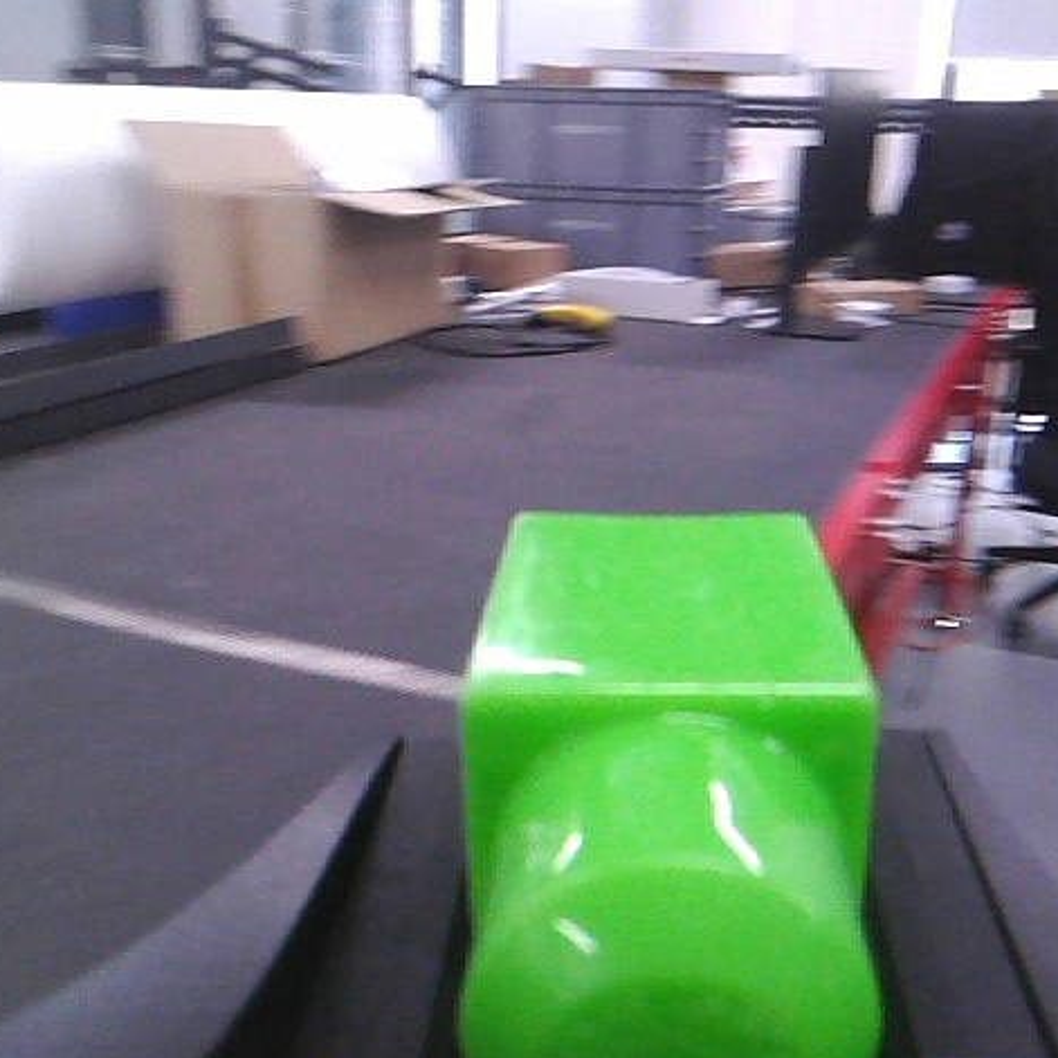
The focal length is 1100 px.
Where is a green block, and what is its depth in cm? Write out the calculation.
Pixel: (670, 650)
Endpoints: (463, 795), (872, 795)
Size in the image = 872 - 463 = 409 px
Physical size ≈ 3.3 cm
Distance from the camera = focal length · physical size / size in the image = 1100 · 3.3 / 409 = 8.9 cm
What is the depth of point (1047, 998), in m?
0.07
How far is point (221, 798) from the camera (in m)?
0.62
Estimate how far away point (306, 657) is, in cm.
78.9
